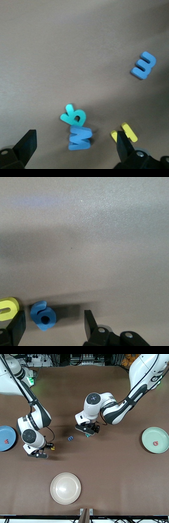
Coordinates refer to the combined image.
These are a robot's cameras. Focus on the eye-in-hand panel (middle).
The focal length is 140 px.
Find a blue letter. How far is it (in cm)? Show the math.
Location: (43, 315)
Edge pixels: (33, 304), (52, 326)
Size in pixels = sqrt((52 - 33)^2 + (326 - 304)^2) = 29 px
Real size ≈ 3.4 cm
Depth = focal length * real size / size in pixels = 140 * 3.4 / 29 = 16.4 cm
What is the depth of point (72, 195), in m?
0.13
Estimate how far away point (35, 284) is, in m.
0.15
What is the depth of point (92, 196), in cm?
13.4
